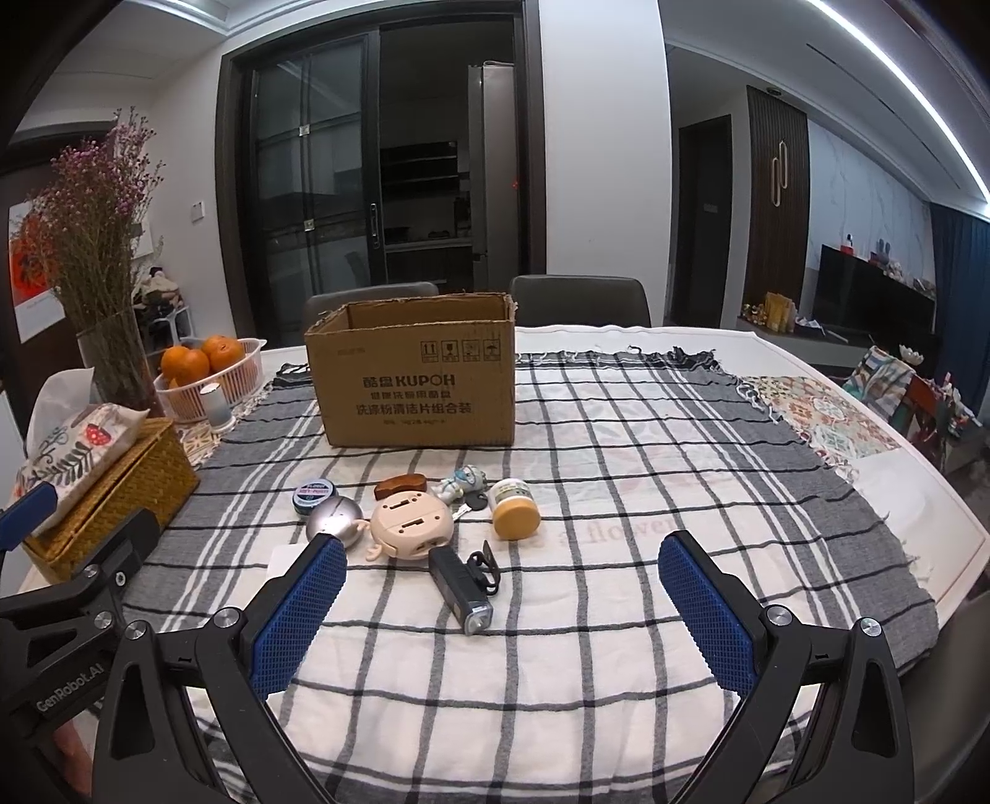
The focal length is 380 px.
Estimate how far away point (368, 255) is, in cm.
156.2
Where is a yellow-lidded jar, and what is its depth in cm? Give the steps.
Position in the image: (510, 498)
Edge pixels: (506, 478), (521, 538)
Size in pixels = sqrt((521 - 506)^2 + (538 - 478)^2) = 62 px
Physical size: about 5.4 cm
Depth = focal length * physical size / size in pixels = 380 * 5.4 / 62 = 33.1 cm
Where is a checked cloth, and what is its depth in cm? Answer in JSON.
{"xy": [586, 693], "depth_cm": 19.8}
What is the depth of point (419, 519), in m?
0.302
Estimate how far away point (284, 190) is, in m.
1.356
